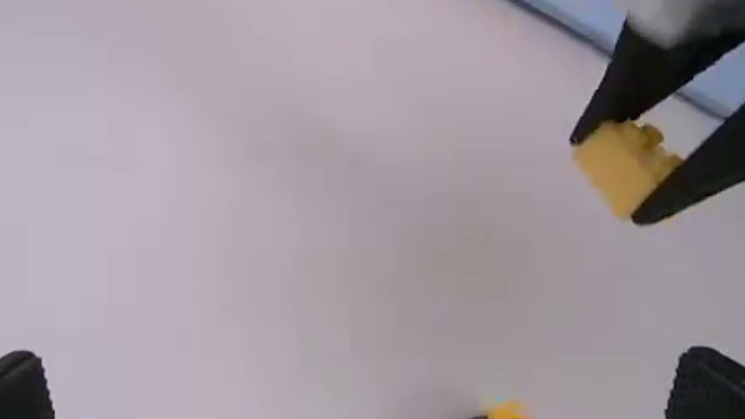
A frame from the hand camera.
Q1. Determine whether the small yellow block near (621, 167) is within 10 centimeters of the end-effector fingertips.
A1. No

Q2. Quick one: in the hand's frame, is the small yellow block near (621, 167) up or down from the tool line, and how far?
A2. Down by 3.6 centimeters

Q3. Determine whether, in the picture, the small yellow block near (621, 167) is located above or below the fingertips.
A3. Above

